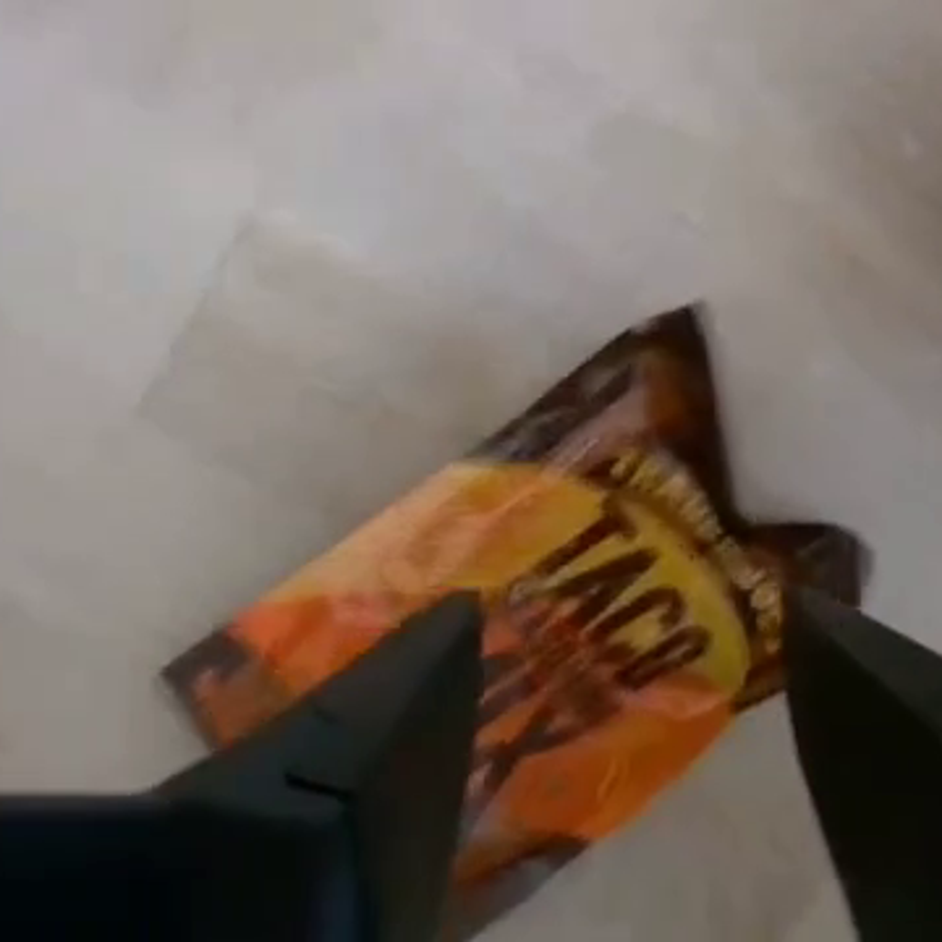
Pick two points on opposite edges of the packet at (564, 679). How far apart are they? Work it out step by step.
Actual span ≈ 7.1 cm
Edges: (422, 485), (651, 798)
Apparent span = √((651 - 422)² + (798 - 485)²) = 388 px
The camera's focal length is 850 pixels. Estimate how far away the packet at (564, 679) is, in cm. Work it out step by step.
Depth = focal length · actual span / apparent span = 850 · 7.1 / 388 = 15.6 cm
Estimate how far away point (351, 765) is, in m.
0.062
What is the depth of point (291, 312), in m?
0.153
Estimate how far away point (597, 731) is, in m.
0.151
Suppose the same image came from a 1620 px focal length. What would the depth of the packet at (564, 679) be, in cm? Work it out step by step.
Depth = focal length · actual span / apparent span = 1620 · 7.1 / 388 = 29.6 cm
